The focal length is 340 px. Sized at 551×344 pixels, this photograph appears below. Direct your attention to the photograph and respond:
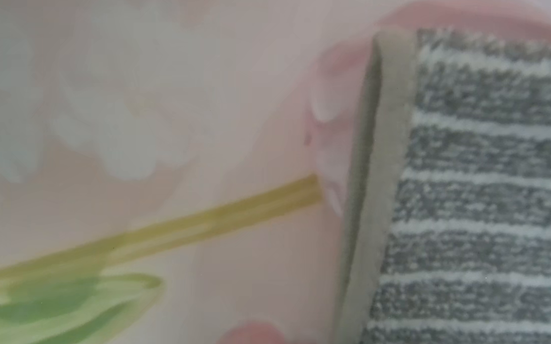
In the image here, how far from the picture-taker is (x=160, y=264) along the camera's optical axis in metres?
0.10

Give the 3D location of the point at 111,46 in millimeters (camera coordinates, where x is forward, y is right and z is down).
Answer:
(90, -40, -29)

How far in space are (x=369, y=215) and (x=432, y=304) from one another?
30 mm

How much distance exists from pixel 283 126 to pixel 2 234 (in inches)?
3.15

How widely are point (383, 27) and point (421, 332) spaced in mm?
77

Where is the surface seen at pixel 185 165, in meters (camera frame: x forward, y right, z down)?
(0.092, -0.023, -0.001)

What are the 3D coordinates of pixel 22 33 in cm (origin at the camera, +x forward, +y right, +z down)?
(9.2, -6.1, -3.1)

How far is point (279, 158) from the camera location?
0.297ft

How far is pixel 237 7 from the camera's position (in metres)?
0.09

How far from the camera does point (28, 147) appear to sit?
9.5 cm

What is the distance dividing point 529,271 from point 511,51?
0.176ft

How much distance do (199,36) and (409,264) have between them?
78 millimetres

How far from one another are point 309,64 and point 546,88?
0.06 m

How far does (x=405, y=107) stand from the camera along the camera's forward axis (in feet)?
0.27

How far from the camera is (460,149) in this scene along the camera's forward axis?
0.08 m

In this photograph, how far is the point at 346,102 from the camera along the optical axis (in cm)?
8.7

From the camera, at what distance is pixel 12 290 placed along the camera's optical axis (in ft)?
0.33

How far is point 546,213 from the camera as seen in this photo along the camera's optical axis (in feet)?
0.26
